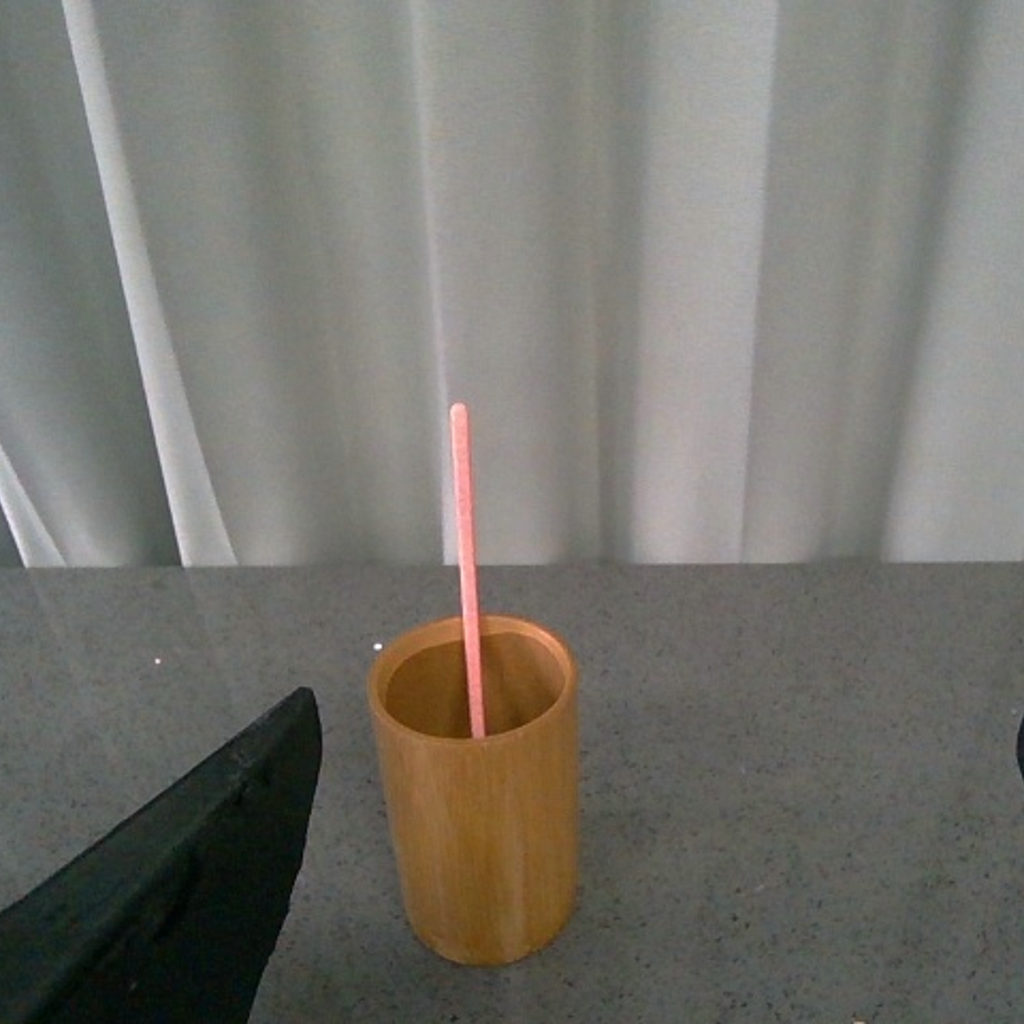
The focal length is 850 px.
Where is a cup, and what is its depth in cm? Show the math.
Position in the image: (481, 809)
Edges: (385, 789), (577, 789)
Span in pixels = 577 - 385 = 192 px
Physical span ~ 7.7 cm
Distance from the camera = focal length * physical span / span in pixels = 850 * 7.7 / 192 = 34.1 cm
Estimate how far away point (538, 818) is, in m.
0.336
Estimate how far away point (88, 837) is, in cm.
43.4
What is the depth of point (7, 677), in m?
0.542
